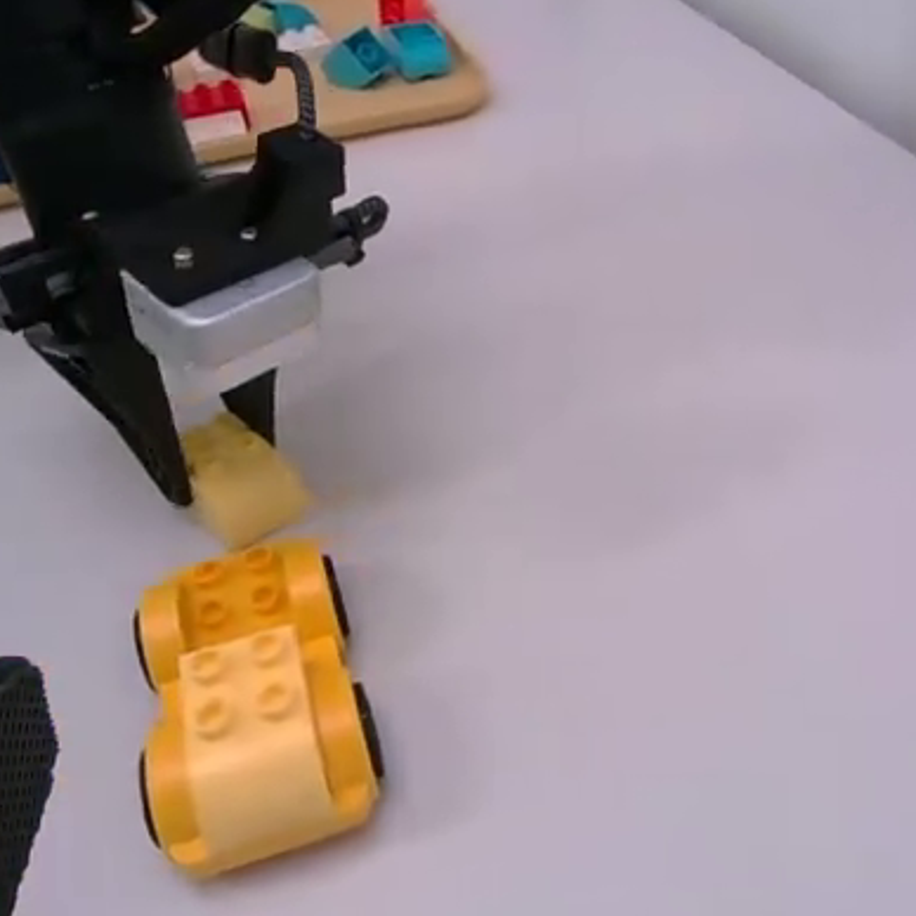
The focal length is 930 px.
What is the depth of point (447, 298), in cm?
43.5
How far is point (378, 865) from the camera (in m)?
0.24
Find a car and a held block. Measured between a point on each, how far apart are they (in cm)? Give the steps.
Car: at (253, 730), depth ~ 23.1 cm
Held block: at (239, 480), depth ~ 32.7 cm
Difference in the image plane ~ 5.8 cm
Depth difference = 32.7 - 23.1 = 9.6 cm
Distance = sqrt(difference in the image plane**2 + depth difference**2) = sqrt(5.8**2 + 9.6**2) = 11.2 cm
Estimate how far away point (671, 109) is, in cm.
57.5
